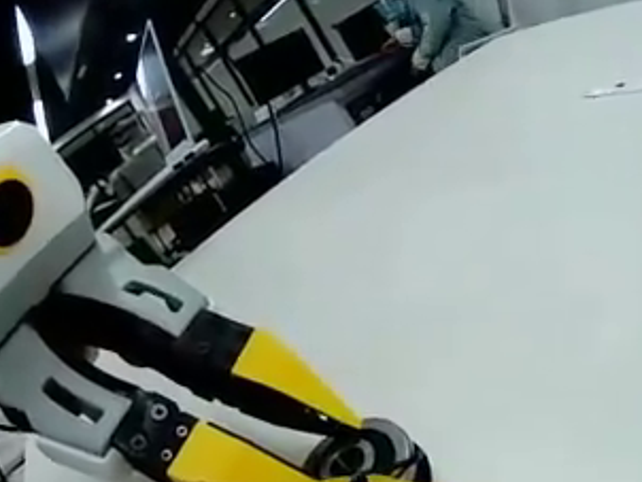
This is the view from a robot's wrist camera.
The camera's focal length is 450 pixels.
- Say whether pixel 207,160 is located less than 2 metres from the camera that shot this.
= Yes.
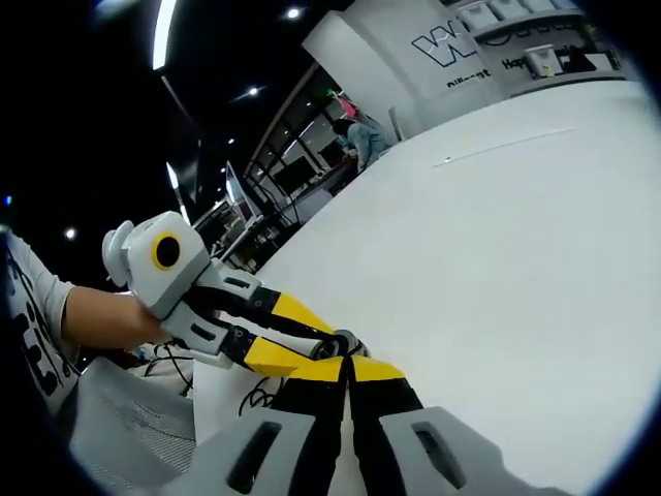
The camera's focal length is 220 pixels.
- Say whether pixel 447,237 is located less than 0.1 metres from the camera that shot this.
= No.
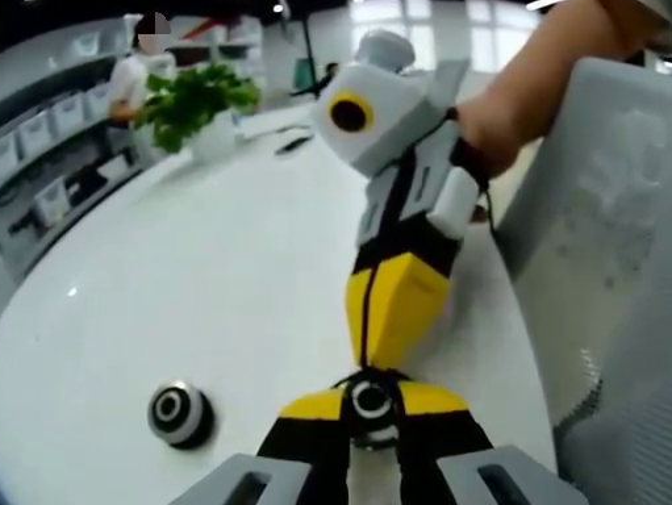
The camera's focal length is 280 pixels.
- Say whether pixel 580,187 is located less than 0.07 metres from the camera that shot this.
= No.
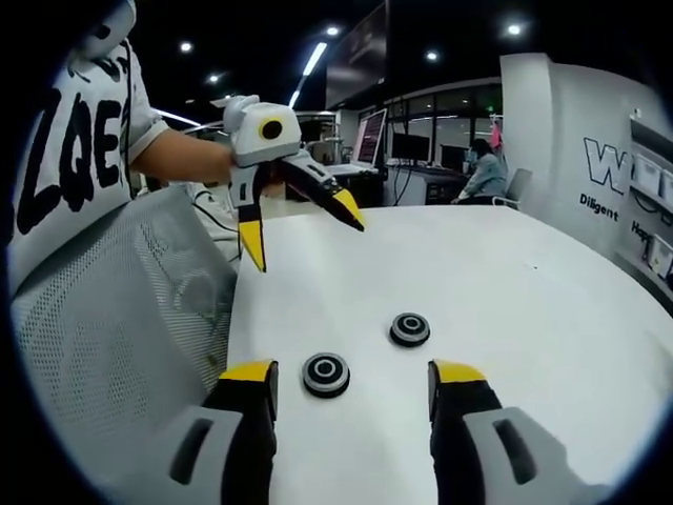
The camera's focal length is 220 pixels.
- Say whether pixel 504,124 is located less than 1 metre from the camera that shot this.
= No.
